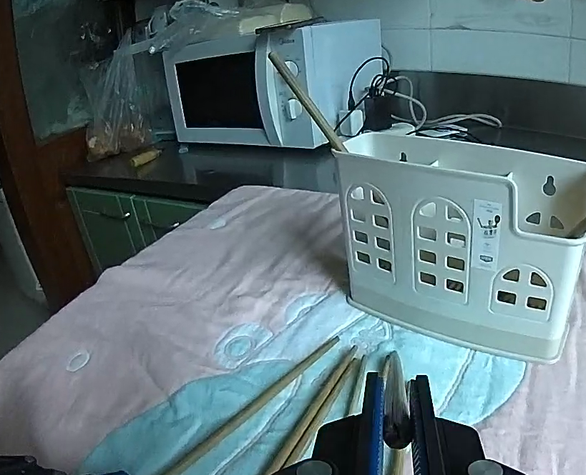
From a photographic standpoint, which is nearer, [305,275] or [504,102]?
[305,275]

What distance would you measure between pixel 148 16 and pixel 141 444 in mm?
1291

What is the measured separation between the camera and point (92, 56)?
4.217ft

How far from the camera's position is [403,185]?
0.982 ft

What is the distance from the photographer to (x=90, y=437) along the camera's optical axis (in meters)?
0.295

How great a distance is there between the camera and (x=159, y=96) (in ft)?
3.877

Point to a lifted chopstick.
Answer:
(390,413)

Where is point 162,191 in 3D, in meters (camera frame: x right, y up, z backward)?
(-0.276, 0.098, -0.897)

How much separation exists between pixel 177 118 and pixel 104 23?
2.017 ft

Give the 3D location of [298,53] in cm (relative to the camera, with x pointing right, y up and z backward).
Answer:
(-0.4, 33.4, -75.4)

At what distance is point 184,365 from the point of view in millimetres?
354

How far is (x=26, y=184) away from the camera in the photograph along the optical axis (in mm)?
1109

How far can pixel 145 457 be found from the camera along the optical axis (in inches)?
10.78

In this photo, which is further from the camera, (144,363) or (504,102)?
(504,102)

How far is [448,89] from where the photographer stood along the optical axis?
95.4cm

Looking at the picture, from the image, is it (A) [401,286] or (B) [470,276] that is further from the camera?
(A) [401,286]

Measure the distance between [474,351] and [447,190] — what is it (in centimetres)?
13.1

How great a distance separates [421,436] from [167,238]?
54.0 centimetres
